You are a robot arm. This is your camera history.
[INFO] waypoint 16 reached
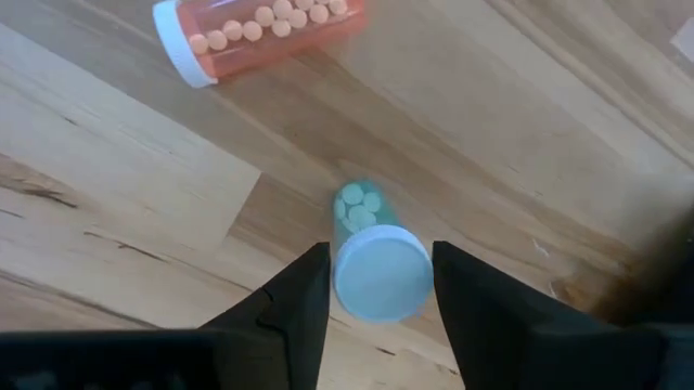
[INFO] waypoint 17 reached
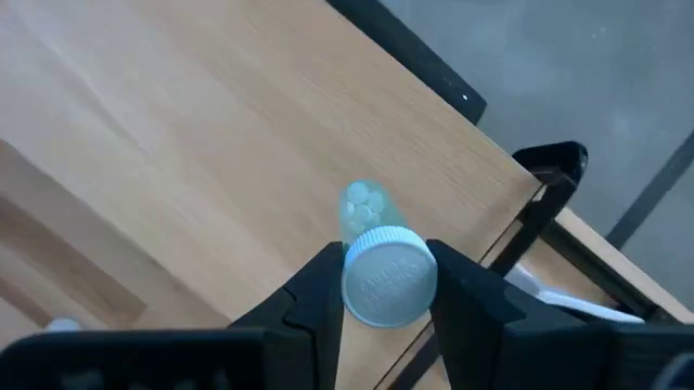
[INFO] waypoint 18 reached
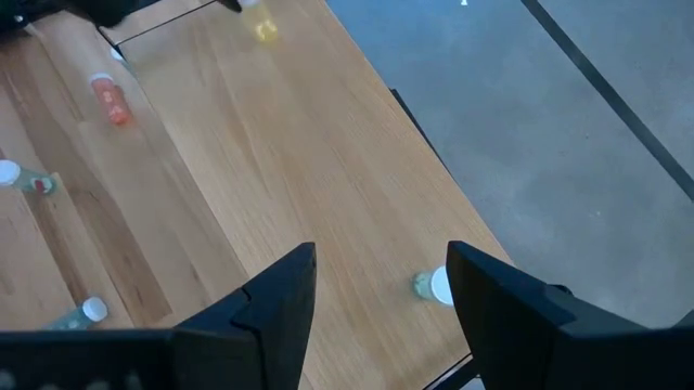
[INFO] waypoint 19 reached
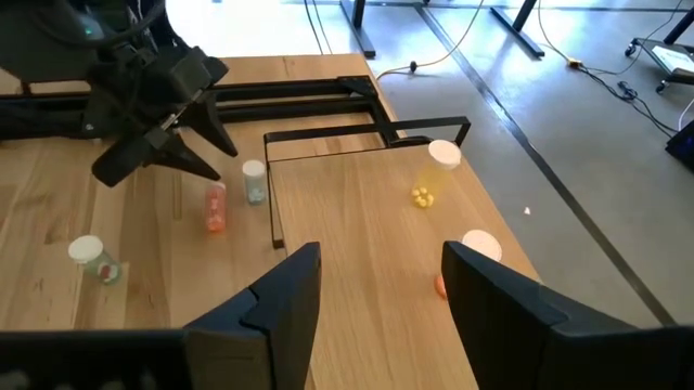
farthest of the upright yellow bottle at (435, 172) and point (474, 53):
point (474, 53)
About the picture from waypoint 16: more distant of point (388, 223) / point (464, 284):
point (388, 223)
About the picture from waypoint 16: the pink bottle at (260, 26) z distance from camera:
12.8 cm
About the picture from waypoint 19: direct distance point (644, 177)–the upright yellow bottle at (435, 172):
235.3 cm
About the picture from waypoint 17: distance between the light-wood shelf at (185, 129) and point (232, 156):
3.4 cm
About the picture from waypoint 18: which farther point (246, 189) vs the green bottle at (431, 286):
point (246, 189)
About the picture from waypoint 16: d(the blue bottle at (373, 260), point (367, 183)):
6.5 cm
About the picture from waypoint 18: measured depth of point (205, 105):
31.8 cm
